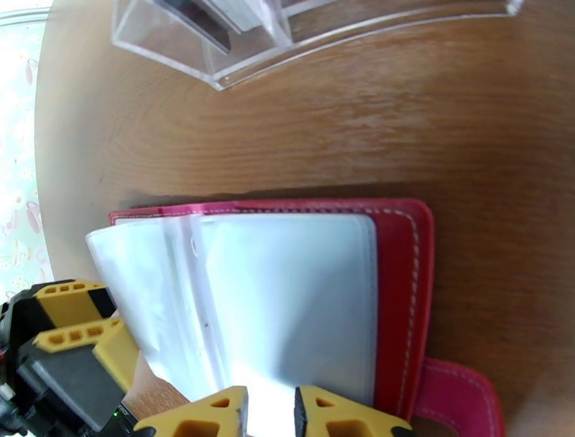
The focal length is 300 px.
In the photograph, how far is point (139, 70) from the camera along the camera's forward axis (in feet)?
0.385

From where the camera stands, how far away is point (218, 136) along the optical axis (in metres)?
0.096

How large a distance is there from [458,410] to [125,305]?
15.1 cm

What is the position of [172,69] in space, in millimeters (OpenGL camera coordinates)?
(-45, 68, -103)

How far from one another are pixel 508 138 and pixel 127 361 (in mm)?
179

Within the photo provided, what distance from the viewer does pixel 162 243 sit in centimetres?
11.6

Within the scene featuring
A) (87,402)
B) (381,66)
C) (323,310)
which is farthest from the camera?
(87,402)

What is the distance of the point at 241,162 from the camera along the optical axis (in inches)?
3.66

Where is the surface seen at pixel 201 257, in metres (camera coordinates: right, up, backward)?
(-0.029, -0.008, -0.106)

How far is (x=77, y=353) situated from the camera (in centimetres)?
10.7

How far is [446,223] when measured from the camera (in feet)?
0.202

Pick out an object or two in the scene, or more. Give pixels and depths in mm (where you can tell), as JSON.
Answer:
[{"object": "clear slotted stand", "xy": [237, 65]}, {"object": "sleeve leaf", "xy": [266, 378], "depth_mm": 105}]

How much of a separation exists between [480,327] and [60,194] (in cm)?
36.2

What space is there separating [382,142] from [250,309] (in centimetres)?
6.6

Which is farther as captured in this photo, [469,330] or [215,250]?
[215,250]

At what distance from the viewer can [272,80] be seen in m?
0.079

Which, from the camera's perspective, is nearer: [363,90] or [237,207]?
[363,90]

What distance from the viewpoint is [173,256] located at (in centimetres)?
11.5
